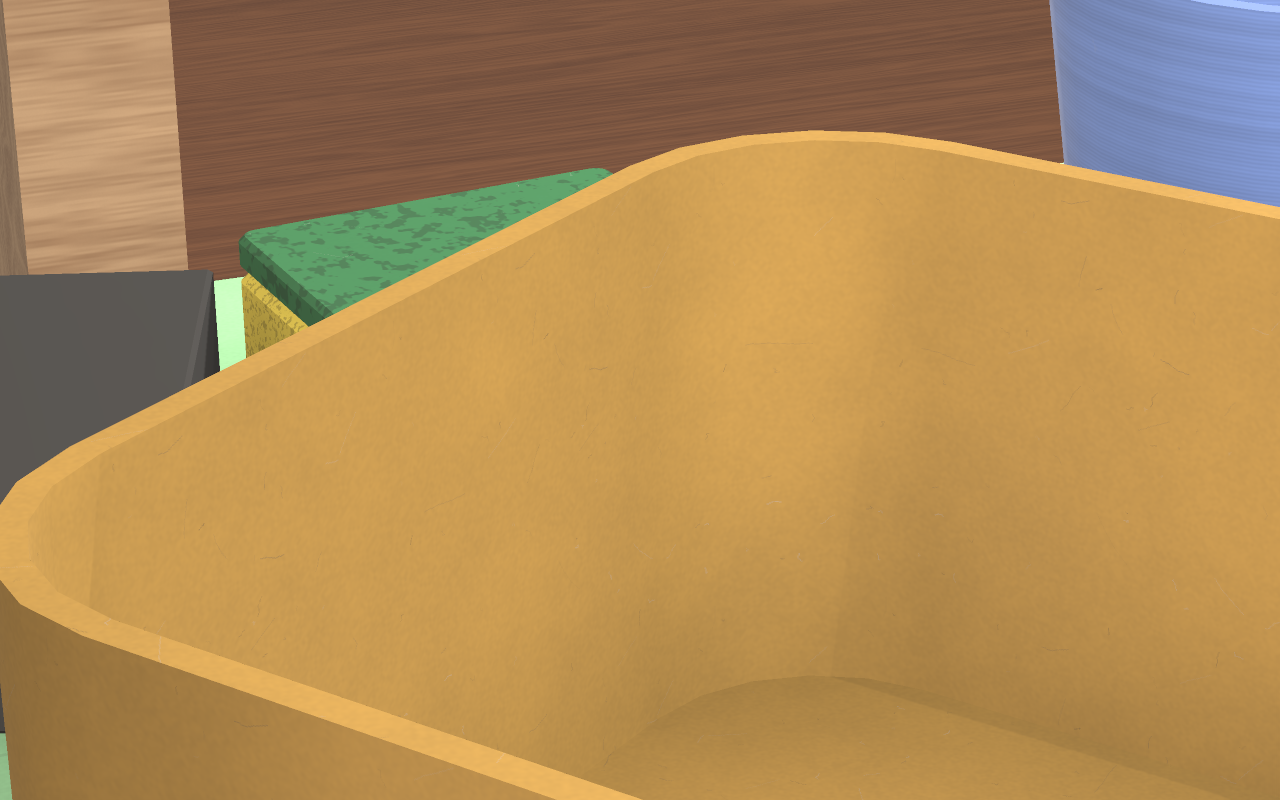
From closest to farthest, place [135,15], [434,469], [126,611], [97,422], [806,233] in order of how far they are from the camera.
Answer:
[126,611] → [434,469] → [806,233] → [97,422] → [135,15]

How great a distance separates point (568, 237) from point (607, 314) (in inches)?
0.59

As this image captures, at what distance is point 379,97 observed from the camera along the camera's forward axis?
3.348m

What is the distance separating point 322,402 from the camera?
0.355m

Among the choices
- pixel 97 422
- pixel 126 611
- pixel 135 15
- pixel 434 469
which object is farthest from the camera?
pixel 135 15

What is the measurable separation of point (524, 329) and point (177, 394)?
58mm

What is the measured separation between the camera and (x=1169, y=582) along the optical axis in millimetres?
410

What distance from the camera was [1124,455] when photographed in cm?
40.8

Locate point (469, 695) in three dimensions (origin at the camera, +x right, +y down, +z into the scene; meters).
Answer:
(-0.021, 0.036, 0.393)

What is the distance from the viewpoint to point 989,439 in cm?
41.9

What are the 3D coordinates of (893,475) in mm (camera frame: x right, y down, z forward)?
(34, 10, 428)

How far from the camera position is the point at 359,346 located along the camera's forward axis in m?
0.358

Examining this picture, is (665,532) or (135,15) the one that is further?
(135,15)

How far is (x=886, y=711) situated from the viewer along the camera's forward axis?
0.434 m

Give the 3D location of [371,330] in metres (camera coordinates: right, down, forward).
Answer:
(-0.030, -0.008, 0.360)

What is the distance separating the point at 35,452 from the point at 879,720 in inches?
4.96

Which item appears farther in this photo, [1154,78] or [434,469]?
[1154,78]

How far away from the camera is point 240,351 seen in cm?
56.1

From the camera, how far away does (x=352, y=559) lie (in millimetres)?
366

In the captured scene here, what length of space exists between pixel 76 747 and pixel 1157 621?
0.167m

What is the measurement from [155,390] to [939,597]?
0.124m

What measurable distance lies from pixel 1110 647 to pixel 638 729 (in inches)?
2.50
